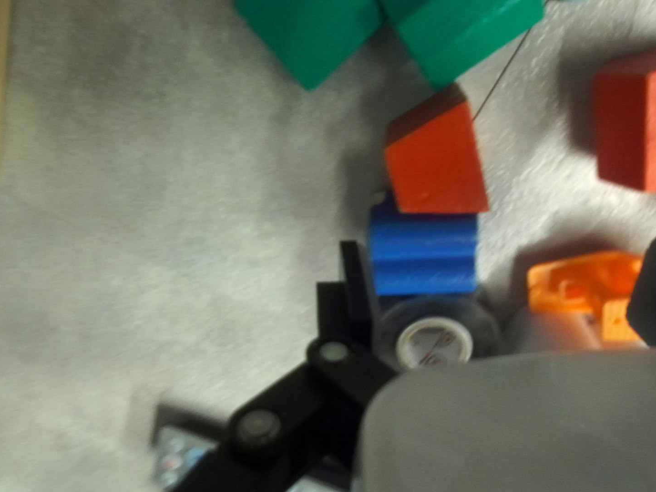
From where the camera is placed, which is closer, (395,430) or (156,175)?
(395,430)

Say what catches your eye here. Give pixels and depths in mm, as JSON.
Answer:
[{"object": "tape roll", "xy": [436, 351], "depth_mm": 220}, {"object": "blue block", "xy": [422, 255], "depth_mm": 191}, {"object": "red-orange block", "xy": [441, 164], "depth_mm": 168}]

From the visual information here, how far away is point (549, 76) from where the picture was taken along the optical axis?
0.19 m

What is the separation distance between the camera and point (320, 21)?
0.537 ft

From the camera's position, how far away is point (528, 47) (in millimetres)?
184

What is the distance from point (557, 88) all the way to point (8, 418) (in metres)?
0.37

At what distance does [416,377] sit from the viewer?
0.08 meters

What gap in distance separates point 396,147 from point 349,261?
5.5 cm

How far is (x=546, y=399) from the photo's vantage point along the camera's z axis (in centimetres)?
7.5

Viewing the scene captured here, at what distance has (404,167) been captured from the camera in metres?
0.17

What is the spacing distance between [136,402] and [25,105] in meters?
0.18

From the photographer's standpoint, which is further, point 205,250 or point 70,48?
point 205,250

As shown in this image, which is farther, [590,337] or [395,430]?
[590,337]

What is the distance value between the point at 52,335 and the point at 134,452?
0.318 ft

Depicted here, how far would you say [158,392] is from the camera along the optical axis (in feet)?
0.95

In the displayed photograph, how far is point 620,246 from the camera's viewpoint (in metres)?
0.21

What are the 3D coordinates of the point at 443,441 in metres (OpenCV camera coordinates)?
(0.017, 0.028, 0.070)

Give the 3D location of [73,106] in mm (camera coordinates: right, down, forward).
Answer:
(-113, -62, 217)
